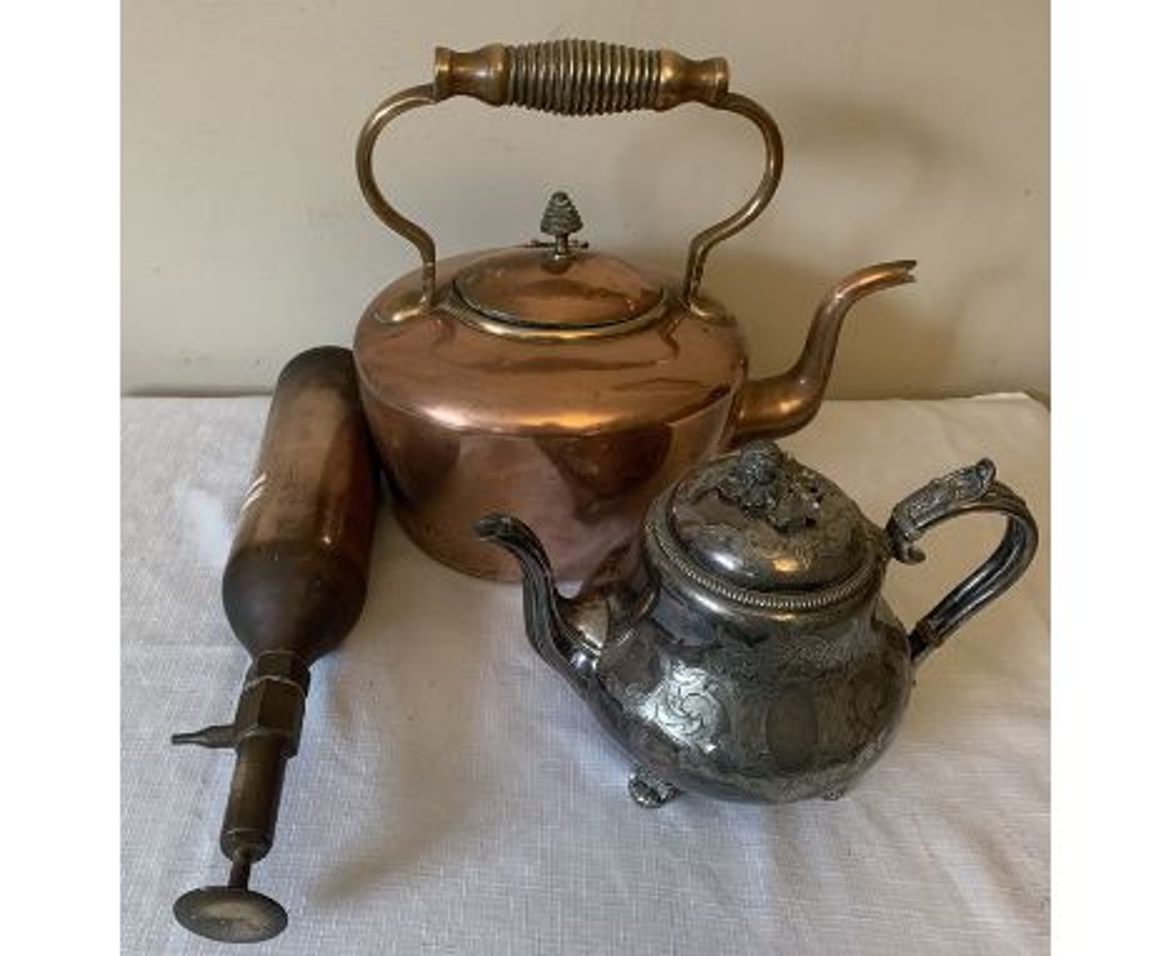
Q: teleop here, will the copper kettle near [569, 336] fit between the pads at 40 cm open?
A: Yes.
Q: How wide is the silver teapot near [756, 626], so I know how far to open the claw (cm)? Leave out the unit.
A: 21
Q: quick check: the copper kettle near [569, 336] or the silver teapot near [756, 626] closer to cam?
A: silver teapot
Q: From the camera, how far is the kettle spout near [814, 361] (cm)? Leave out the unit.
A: 86
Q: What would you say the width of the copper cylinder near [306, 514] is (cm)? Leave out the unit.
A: 7
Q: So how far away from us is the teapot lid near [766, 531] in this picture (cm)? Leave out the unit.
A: 66
